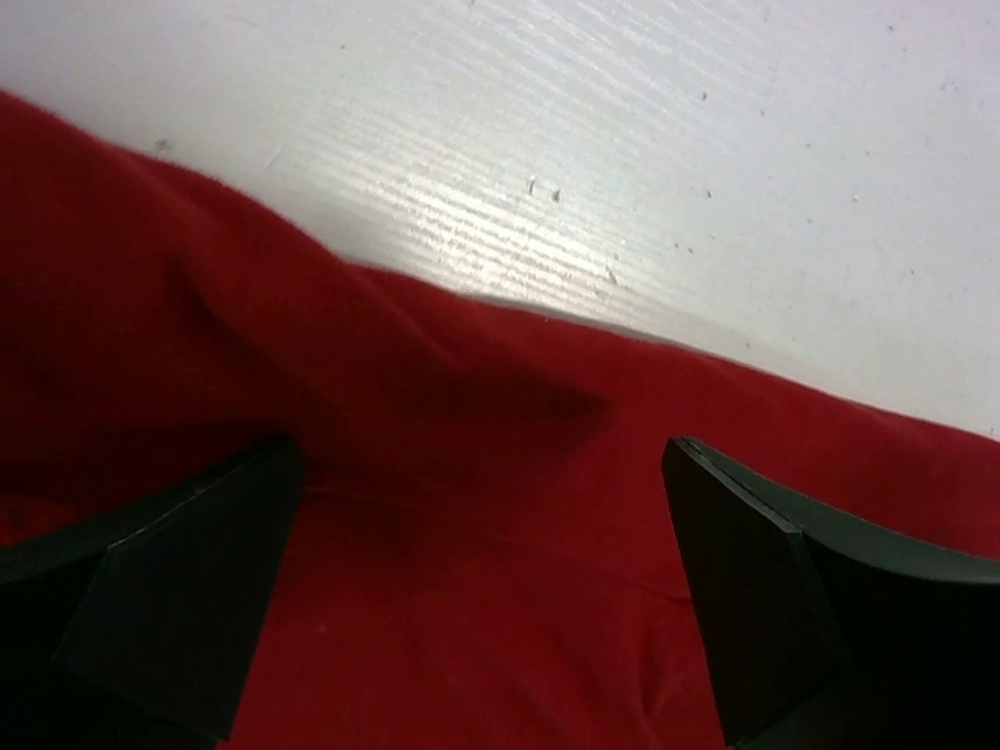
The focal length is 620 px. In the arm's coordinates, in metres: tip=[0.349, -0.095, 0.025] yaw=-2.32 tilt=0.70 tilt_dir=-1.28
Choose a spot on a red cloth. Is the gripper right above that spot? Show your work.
Red cloth: pixel (480, 594)
Spot straight below the gripper: (448, 425)
Offset right in the picture ≈ 0.009 m
Offset up in the picture ≈ -0.058 m
Picture right, in the arm's axes = (cos(yaw), sin(yaw)) = (cos(-2.32), sin(-2.32)) = (-0.681, -0.732)
Picture up, in the arm's axes = (-sin(yaw), cos(yaw)) = (0.732, -0.681)
Move = offset right × picture right + offset up × picture up = 0.009 × (-0.681, -0.732) + (-0.058) × (0.732, -0.681) = (-0.049, 0.033) m
New position = tip + move = (0.349, -0.095) + (-0.049, 0.033) = (0.300, -0.062) m
Length of the move = √((-0.049)² + 0.033²) = 0.059 m
Lined up (within 0.02 m)? 0.059 ≥ 0.02, so no
